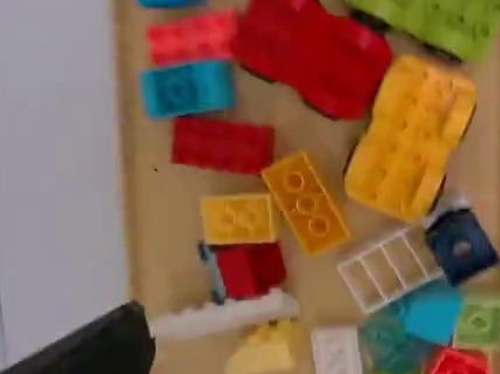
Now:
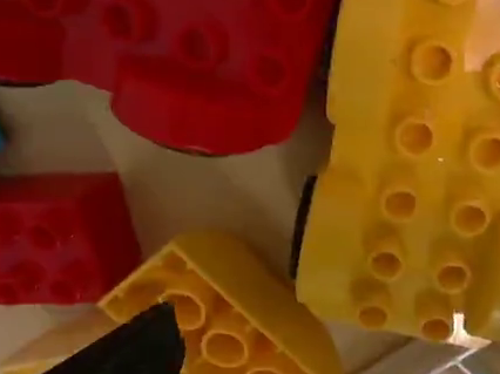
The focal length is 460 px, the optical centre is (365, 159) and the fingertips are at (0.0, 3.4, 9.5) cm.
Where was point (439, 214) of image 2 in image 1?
[405, 153]
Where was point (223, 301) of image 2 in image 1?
[313, 180]
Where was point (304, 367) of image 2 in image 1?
[338, 215]
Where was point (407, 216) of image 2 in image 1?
[394, 151]
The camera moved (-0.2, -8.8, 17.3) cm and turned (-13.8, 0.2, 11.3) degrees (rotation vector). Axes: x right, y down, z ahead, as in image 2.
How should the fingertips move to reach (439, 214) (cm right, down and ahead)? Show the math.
Same point in image 1: (405, 153)
Lens distortion: small
Without the rotation = (405, 153) rotated by (13.8, -0.2, -11.3) degrees = (392, 32)
Shift in y = 32 - 214 = -182 px
Pixels from centre = 32 - 159 = -127 px
Depth = (focal length · move down - pixels from centre · move ahead) / shift = (460 · (-8.8) - (-127) · 17.3) / (-182) = (-4048 - (-2197.1)) / (-182) = -1850.9 / (-182) = 10.2 cm
Right of the camera = (x - centre x) · depth / focal length = (439 - 365) · 10.2 / 460 = 1.6 cm
Down from the camera = (y - centre y) · depth / focal length = (214 - 159) · 10.2 / 460 = 1.2 cm
From the fingertips = (right, down, depth) - fingertips = (1.6, 1.2, 10.2) - (0.0, 3.4, 9.5) = (1.6, -2.2, 0.7) cm
Between the fingers? no
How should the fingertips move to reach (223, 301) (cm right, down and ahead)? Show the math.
Same point in image 1: (313, 180)
Lens distortion: small
Without the rotation = (313, 180) rotated by (13.8, -0.2, -11.3) degrees = (305, 79)
Shift in y = 79 - 301 = -222 px
Pixels from centre = 79 - 159 = -80 px
Depth = (focal length · move down - pixels from centre · move ahead) / shift = (460 · (-8.8) - (-80) · 17.3) / (-222) = (-4048 - (-1384)) / (-222) = -2664 / (-222) = 12.0 cm
Right of the camera = (x - centre x) · depth / focal length = (223 - 365) · 12.0 / 460 = -3.7 cm
Down from the camera = (y - centre y) · depth / focal length = (301 - 159) · 12.0 / 460 = 3.7 cm
From the fingertips = (right, down, depth) - fingertips = (-3.7, 3.7, 12.0) - (0.0, 3.4, 9.5) = (-3.7, 0.3, 2.5) cm
Between the fingers? no
